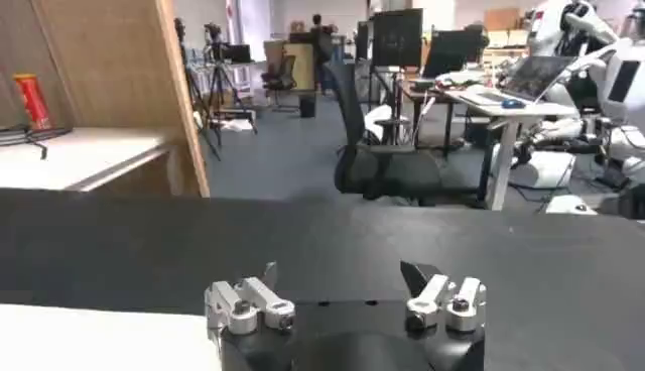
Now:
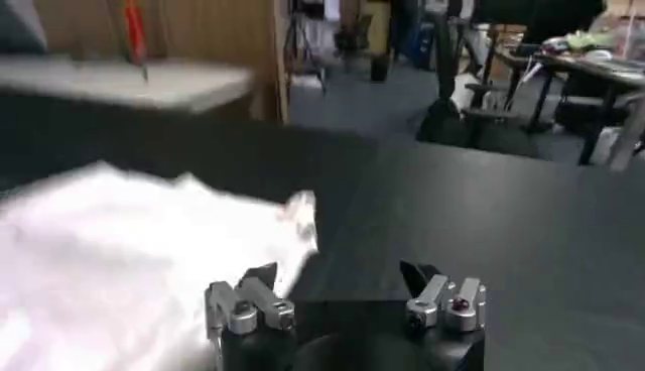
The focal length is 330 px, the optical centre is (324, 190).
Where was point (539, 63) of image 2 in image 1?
[433, 97]
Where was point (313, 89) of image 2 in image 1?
[245, 131]
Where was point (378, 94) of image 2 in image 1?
[308, 130]
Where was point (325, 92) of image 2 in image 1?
[256, 133]
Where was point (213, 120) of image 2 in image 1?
[107, 203]
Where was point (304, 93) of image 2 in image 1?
[236, 136]
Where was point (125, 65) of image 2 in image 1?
[23, 145]
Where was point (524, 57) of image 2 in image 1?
[421, 93]
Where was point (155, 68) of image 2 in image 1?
[59, 141]
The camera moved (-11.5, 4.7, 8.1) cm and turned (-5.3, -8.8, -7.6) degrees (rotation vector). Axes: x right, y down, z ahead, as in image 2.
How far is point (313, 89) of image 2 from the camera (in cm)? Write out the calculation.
Same point in image 1: (245, 131)
Lens distortion: small
With the camera's turn undone = (245, 131) rotated by (5.3, 8.8, 7.6) degrees = (306, 94)
Disparity in x = 306 - 313 = -7 px, too small to triangulate
Depth ≈ 452.6 cm
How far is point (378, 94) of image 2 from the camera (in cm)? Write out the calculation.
Same point in image 1: (308, 130)
Lens distortion: small
With the camera's turn undone = (308, 130) rotated by (5.3, 8.8, 7.6) degrees = (369, 99)
Disparity in x = 369 - 378 = -9 px, too small to triangulate
Depth ≈ 438.8 cm
